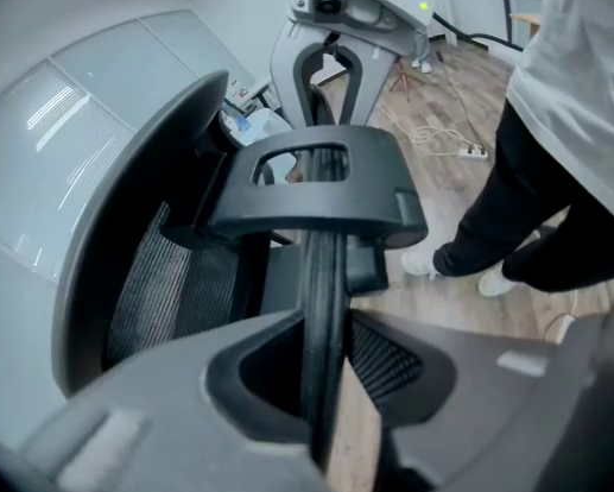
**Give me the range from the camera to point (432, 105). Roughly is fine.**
approximately 123 cm

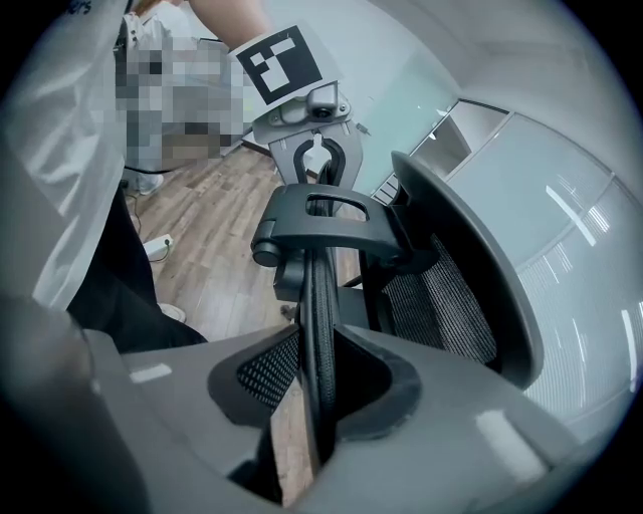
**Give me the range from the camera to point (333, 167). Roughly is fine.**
approximately 18 cm

